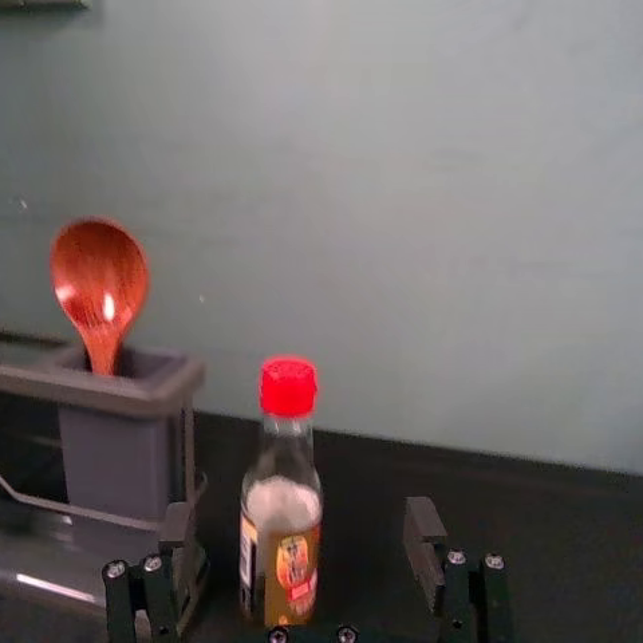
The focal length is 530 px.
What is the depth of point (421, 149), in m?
0.729
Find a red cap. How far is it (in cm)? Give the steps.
Location: (288, 375)
Endpoints: (288, 355), (288, 415)
Span in the image = 415 - 355 = 60 px
Actual span ≈ 3.3 cm
Depth = focal length × actual span / span in the image = 530 × 3.3 / 60 = 29.1 cm
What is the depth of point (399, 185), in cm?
75.1
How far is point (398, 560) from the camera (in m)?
0.381
